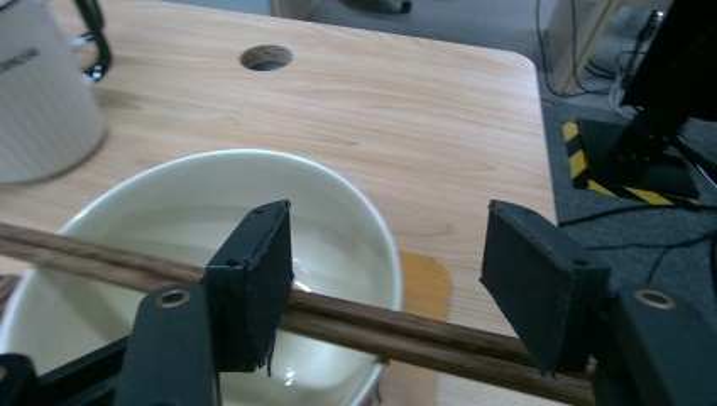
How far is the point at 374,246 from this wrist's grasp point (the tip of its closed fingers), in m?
0.028

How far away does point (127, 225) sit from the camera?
146mm

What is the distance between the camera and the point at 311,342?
0.167 meters

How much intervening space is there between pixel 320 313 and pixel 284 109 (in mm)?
233

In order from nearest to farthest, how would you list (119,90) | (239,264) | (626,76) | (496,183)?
(239,264) → (496,183) → (119,90) → (626,76)

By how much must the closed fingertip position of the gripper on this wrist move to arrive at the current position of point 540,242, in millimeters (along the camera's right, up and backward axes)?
(29, -2, 37)

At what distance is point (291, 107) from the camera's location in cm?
29.6

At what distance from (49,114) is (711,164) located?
1547 mm

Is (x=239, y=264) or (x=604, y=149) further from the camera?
(x=604, y=149)

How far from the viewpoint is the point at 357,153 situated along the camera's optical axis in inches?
10.33

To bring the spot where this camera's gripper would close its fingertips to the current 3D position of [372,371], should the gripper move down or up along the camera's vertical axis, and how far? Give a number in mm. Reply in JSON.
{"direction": "down", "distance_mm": 32}

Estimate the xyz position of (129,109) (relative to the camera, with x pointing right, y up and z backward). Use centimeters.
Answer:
(-18.0, 7.4, -28.9)

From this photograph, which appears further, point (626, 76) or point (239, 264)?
point (626, 76)

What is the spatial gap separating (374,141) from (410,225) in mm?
79

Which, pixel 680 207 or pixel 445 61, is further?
pixel 680 207

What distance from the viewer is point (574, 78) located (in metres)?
1.365

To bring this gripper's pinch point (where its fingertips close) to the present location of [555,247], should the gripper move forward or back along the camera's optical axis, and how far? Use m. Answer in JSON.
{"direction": "back", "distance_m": 0.039}

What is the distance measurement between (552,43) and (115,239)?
1726 millimetres

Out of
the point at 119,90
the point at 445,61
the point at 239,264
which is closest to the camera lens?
the point at 239,264

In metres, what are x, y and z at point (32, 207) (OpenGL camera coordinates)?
(-0.198, -0.003, -0.222)

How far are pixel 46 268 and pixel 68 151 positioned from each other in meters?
0.151

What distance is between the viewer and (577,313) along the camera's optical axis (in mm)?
68

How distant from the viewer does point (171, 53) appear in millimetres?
347

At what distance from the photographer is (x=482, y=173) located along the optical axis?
0.252 m

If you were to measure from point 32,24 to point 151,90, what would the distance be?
0.108 metres

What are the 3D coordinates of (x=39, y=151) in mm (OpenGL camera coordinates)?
(-193, 31, -222)

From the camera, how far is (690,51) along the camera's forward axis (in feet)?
2.982
